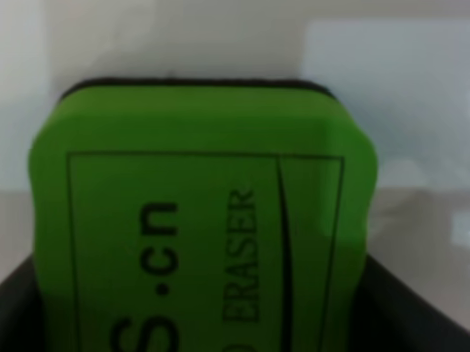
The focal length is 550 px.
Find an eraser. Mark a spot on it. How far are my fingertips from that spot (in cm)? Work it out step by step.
Where the fingertips would meet: pixel (192, 272), depth: about 12.0 cm
Eraser: pixel (202, 224), depth: about 9.3 cm
Forward = object depth - fingertip depth = 9.3 - 12.0 = -2.7 cm
Right of the fingertips: about 0.1 cm
Down from the fingertips: about -1.5 cm
Total distance = sqrt(forward^2 + right^2 + down^2) = sqrt((-2.7)^2 + 0.1^2 + (-1.5)^2) = 3.1 cm
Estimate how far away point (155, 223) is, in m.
0.093
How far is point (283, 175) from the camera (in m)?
0.091
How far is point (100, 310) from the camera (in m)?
0.098
